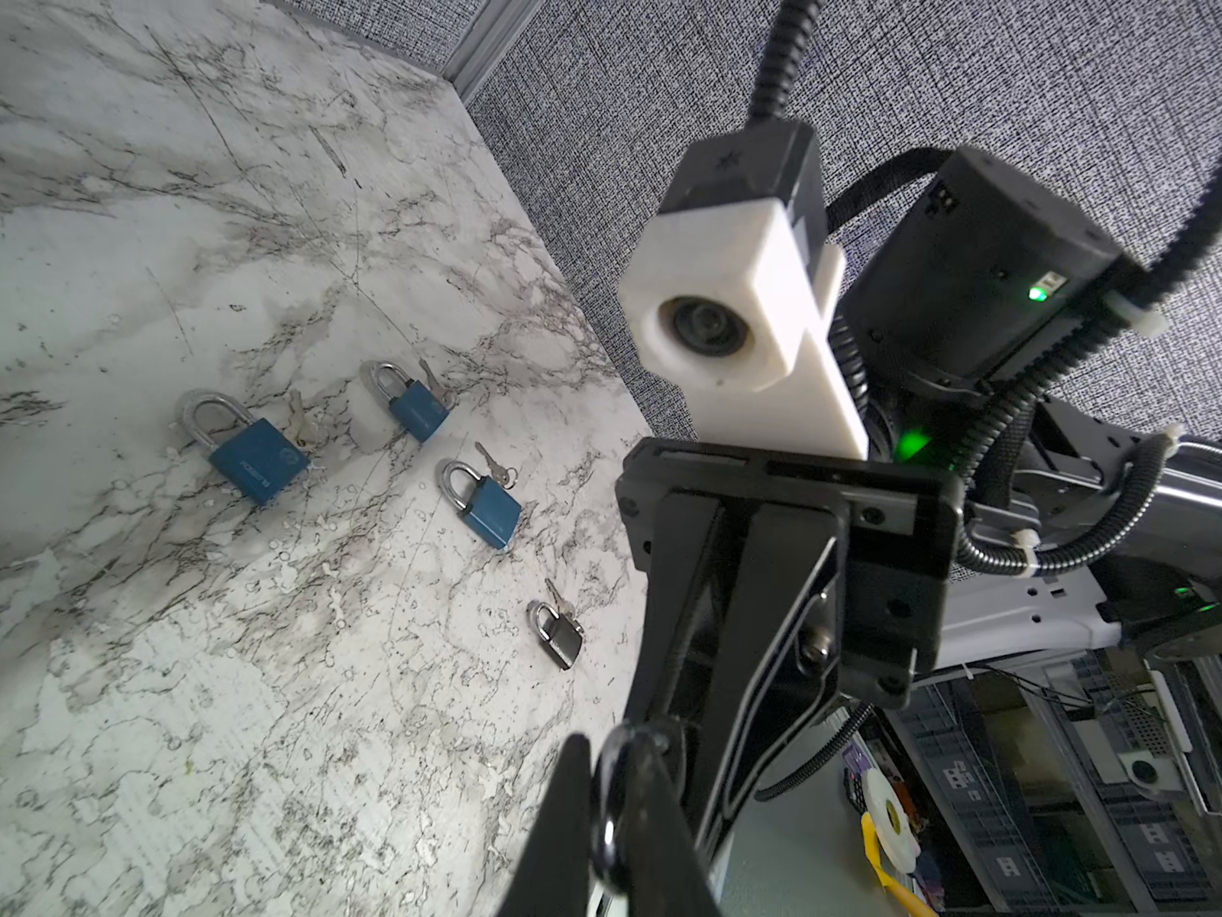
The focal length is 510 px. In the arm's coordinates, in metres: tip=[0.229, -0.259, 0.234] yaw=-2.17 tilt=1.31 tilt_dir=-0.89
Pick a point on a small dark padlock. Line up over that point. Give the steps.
Small dark padlock: pixel (561, 639)
Where the gripper would land: (600, 767)
Error right in the picture ≈ 0.194 m, ignoring height (the point only appears left of the landing spot because of the viewpoint)
Error up in the picture ≈ 0.152 m
Picture right, in the arm's axes = (cos(yaw), sin(yaw)) = (cos(-2.17), sin(-2.17)) = (-0.564, -0.826)
Picture up, in the arm's axes = (-sin(yaw), cos(yaw)) = (0.826, -0.564)
Move = error right × picture right + error up × picture up = 0.194 × (-0.564, -0.826) + 0.152 × (0.826, -0.564) = (0.016, -0.246) m
Goal = tip + move = (0.229, -0.259) + (0.016, -0.246) = (0.245, -0.505) m
Distance to move = √(0.016² + (-0.246)²) = 0.247 m
Lined up before the move (within 0.02 m)? 0.247 ≥ 0.02, so no
